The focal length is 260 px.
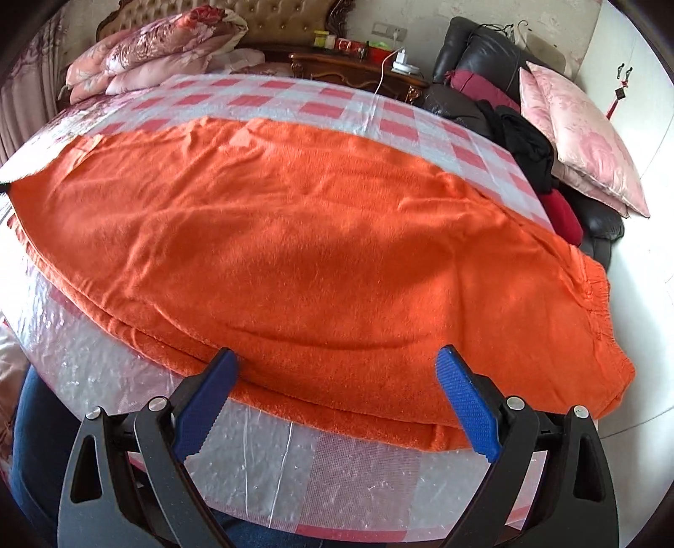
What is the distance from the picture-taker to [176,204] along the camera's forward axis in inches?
6.40

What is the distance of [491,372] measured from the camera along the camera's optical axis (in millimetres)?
134

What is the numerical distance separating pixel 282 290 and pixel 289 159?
0.397ft

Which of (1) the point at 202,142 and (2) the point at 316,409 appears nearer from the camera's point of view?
(2) the point at 316,409

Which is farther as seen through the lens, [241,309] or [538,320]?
[538,320]

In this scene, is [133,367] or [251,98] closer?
[133,367]

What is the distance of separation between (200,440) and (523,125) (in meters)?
0.948

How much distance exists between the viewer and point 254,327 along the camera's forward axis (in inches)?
4.96

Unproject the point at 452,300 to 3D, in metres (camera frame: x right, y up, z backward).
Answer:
(0.071, -0.013, -0.153)

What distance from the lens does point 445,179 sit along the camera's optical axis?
8.34 inches

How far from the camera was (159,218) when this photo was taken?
152 millimetres

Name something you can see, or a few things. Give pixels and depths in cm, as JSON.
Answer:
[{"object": "orange pants", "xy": [320, 236], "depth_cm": 15.2}]

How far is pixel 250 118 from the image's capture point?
276 millimetres

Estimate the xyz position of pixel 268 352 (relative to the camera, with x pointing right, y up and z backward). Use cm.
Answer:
(-3.4, -3.5, -12.1)

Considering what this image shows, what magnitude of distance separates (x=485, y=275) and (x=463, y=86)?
98.3cm

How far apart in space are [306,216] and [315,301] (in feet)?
0.189

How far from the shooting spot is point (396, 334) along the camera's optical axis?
0.137 metres

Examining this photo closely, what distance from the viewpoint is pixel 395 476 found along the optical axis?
0.345 feet
